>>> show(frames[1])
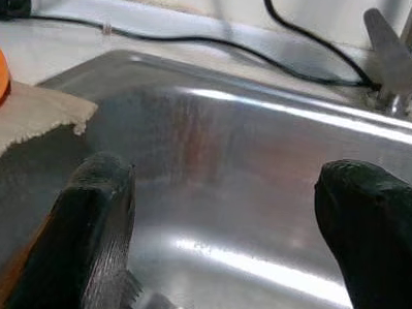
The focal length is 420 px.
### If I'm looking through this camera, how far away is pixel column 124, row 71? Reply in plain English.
Pixel column 124, row 71 lies at roughly 35.5 centimetres from the camera.

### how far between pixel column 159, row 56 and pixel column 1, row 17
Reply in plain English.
Going straight from pixel column 159, row 56 to pixel column 1, row 17 covers 18.5 centimetres.

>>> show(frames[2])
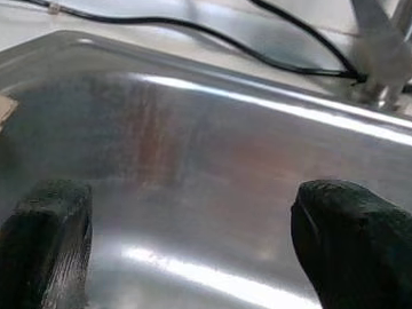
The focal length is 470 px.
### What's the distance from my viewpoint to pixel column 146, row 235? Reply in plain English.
The distance between the lens and pixel column 146, row 235 is 38.4 centimetres.

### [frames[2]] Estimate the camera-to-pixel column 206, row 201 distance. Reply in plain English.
Seen from the camera, pixel column 206, row 201 lies at a depth of 37.4 centimetres.

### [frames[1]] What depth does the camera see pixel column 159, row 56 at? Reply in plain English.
Relative to the camera, pixel column 159, row 56 sits at a depth of 40.6 centimetres.

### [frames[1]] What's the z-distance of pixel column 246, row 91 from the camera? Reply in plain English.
The camera is separated from pixel column 246, row 91 by 36.0 centimetres.

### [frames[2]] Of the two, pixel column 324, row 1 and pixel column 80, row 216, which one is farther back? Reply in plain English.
When pixel column 324, row 1 and pixel column 80, row 216 are compared by camera distance, the farther is pixel column 324, row 1.

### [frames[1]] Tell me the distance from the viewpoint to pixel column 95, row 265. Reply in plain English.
Measured from the camera, pixel column 95, row 265 is 6.6 centimetres away.

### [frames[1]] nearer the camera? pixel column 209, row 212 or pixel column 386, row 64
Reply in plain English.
The nearer to the camera, of pixel column 209, row 212 and pixel column 386, row 64, is pixel column 386, row 64.

